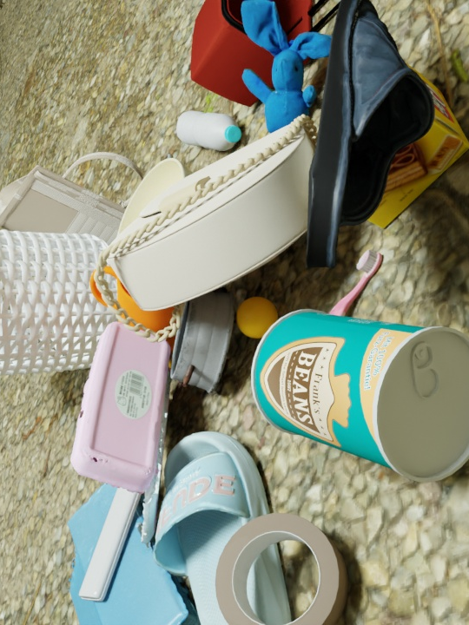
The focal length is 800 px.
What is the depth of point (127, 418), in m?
0.73
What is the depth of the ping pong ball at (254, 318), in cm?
76.3
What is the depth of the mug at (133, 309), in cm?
87.0
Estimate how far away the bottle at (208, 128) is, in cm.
99.1
